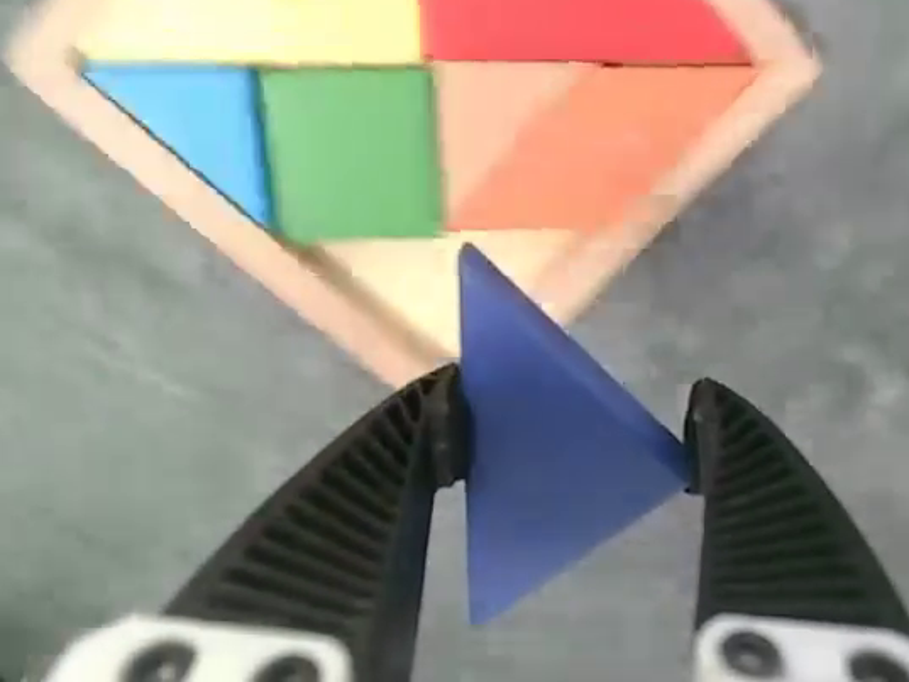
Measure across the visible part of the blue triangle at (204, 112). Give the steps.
True size ≈ 2.4 cm
Edges: (172, 150), (243, 67)
Size in pixels = √((243 − 172)² + (150 − 67)²) = 109 px
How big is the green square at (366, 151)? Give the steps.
True size ≈ 3.6 cm
Edges: (269, 157), (437, 147)
Size in pixels = √((437 − 269)² + (157 − 147)²) = 168 px
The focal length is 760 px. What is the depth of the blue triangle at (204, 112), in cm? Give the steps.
Depth = focal length × true size / size in pixels = 760 × 2.4 / 109 = 16.7 cm
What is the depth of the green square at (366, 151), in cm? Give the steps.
Depth = focal length × true size / size in pixels = 760 × 3.6 / 168 = 16.3 cm
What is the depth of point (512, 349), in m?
0.118
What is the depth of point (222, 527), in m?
0.202
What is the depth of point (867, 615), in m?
0.079
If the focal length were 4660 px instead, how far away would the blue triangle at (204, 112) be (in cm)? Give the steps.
Depth = focal length × true size / size in pixels = 4660 × 2.4 / 109 = 102.6 cm
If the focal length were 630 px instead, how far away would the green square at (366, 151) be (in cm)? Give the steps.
Depth = focal length × true size / size in pixels = 630 × 3.6 / 168 = 13.5 cm
